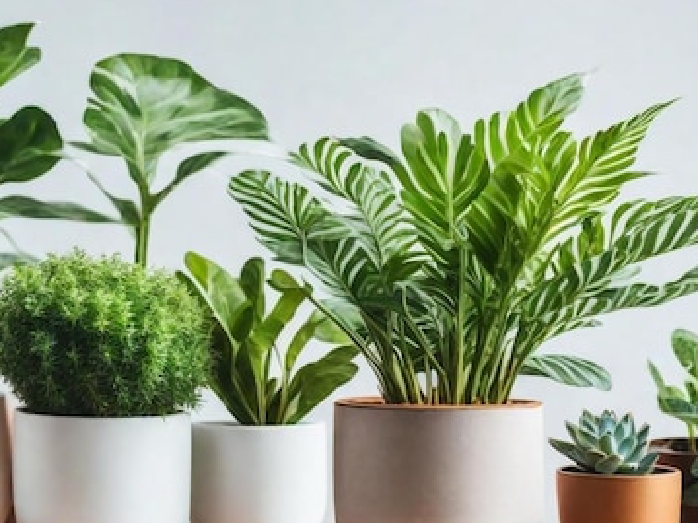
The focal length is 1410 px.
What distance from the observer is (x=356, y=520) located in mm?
1117

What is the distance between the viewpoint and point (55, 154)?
1.26 metres

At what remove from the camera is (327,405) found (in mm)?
1533

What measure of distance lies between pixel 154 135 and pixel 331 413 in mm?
430

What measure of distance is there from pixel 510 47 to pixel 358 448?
0.58 meters

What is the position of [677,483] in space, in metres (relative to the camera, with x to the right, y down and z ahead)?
(0.26, 0.18, 1.14)

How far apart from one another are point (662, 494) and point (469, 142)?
32cm

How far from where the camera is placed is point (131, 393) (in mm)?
1119

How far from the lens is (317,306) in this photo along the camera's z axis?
1187 millimetres

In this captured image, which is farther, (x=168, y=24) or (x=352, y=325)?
(x=168, y=24)

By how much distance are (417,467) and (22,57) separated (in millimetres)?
480

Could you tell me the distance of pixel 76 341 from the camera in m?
1.11

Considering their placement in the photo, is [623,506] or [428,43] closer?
[623,506]

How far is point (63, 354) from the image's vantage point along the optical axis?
3.65 feet

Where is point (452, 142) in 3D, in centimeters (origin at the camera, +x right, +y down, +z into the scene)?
(8, -9, 113)

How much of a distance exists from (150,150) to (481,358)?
13.7 inches

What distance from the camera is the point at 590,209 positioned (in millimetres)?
1144

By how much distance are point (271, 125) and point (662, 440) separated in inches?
20.6

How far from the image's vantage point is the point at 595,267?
110 centimetres

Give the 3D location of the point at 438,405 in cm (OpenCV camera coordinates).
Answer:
(7, 12, 115)

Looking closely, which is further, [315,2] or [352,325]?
[315,2]
